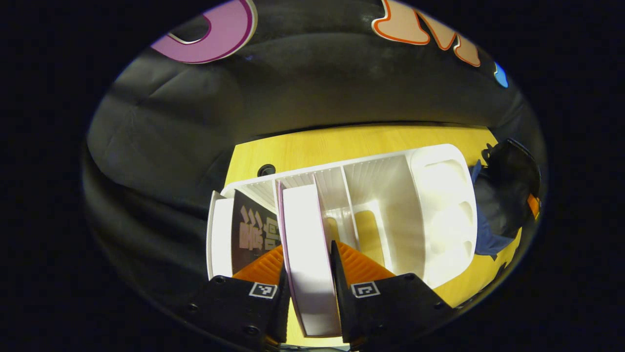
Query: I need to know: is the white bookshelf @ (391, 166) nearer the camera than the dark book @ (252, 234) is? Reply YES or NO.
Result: NO
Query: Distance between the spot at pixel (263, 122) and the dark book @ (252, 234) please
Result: I get 0.298 metres.
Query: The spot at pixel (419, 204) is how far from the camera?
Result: That's 0.145 metres.
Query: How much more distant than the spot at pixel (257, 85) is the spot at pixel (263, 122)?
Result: The gap is 0.110 metres.
